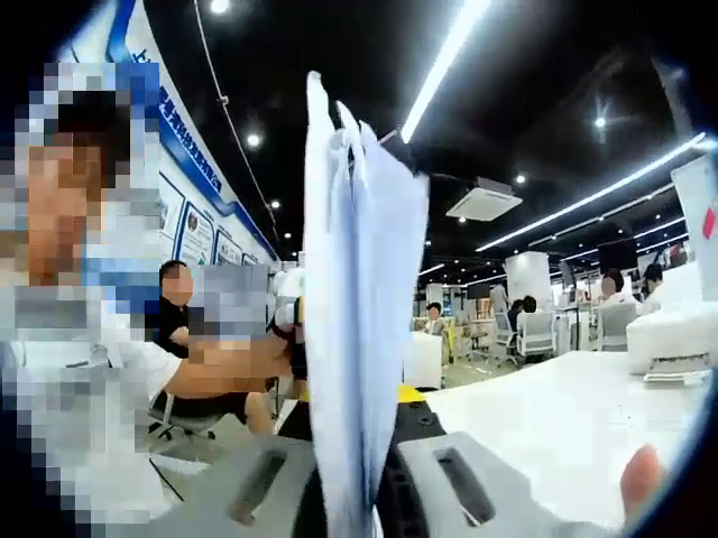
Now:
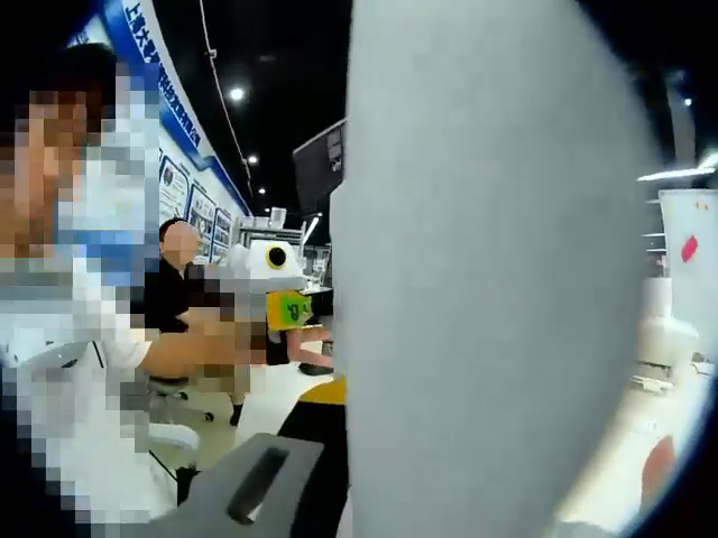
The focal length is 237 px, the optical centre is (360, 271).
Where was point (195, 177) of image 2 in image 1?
[220, 223]
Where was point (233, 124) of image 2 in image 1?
[253, 170]
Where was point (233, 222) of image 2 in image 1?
[261, 267]
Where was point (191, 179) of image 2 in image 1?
[215, 225]
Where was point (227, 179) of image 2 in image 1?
[251, 224]
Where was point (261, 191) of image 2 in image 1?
[287, 235]
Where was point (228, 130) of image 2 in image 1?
[248, 175]
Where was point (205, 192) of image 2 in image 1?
[231, 237]
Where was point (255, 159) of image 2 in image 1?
[278, 204]
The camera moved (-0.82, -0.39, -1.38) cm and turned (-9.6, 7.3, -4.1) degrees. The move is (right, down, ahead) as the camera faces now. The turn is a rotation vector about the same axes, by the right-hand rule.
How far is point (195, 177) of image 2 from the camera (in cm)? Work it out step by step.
Match in image 1: (220, 223)
Lens distortion: too large to triangulate
Depth by eye: about 208.4 cm
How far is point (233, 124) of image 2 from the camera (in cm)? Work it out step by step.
Match in image 1: (253, 170)
Lens distortion: too large to triangulate
Depth by eye: about 236.1 cm
